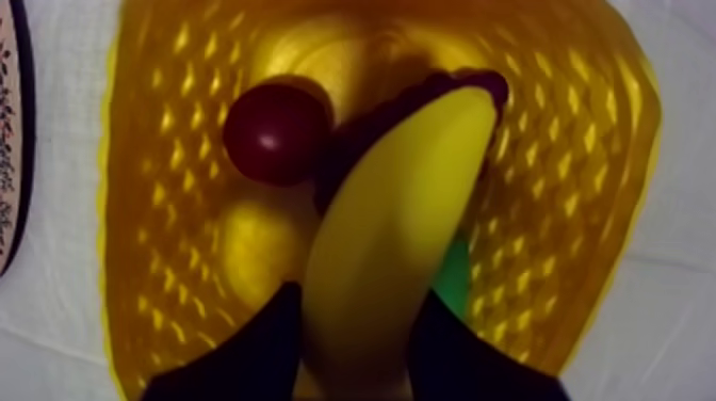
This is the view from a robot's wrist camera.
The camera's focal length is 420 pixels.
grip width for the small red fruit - 4.1 centimeters
